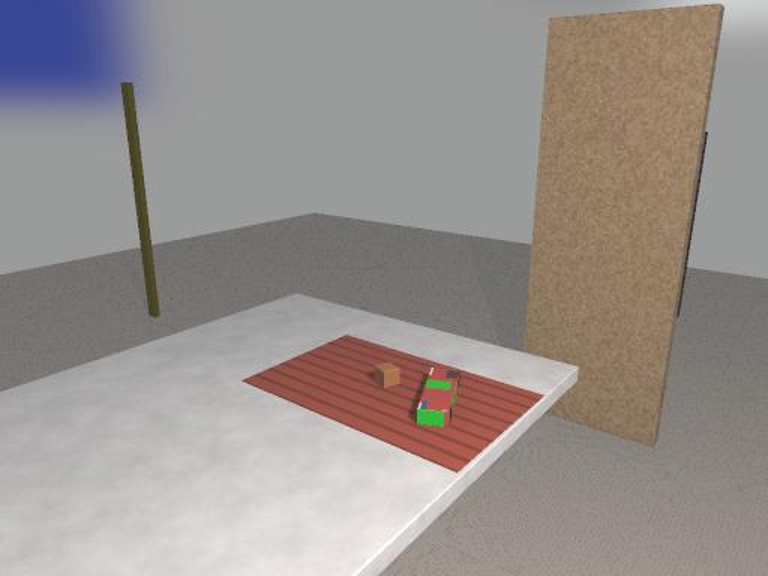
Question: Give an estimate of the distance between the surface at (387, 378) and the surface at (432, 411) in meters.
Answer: 0.136

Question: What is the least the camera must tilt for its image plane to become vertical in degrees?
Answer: 17

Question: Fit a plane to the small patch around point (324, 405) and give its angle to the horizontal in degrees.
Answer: 0

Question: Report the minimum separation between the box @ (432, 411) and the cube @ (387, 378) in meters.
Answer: 0.049

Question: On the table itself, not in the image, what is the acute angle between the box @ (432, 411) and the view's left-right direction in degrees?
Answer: 78

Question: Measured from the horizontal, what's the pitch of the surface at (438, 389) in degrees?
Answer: 0

